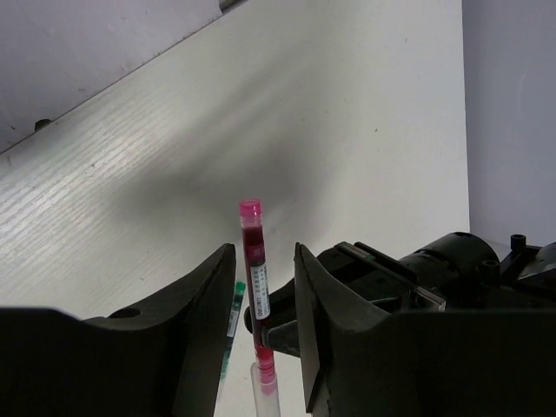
Q: What is the distance between the camera and the purple cap?
A: 14.6 centimeters
Q: Lateral offset, tool tip to the purple cap?
A: 0.6 centimeters left
